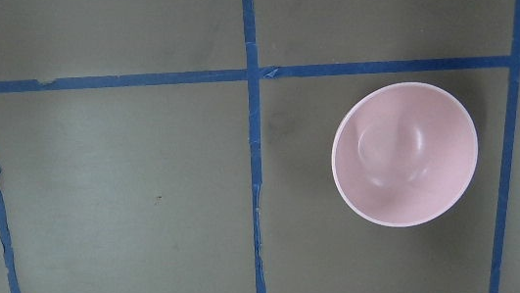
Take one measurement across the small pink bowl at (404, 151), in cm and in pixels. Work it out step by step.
Real size: about 11.9 cm
Edges: (404, 82), (404, 225)
Apparent size = 225 - 82 = 143 px
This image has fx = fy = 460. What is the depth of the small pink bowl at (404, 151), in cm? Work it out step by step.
Depth = focal length * real size / apparent size = 460 * 11.9 / 143 = 38.3 cm
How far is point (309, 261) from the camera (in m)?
0.446
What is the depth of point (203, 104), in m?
0.406
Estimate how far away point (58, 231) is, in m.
0.432
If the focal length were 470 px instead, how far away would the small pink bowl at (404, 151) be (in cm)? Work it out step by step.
Depth = focal length * real size / apparent size = 470 * 11.9 / 143 = 39.1 cm
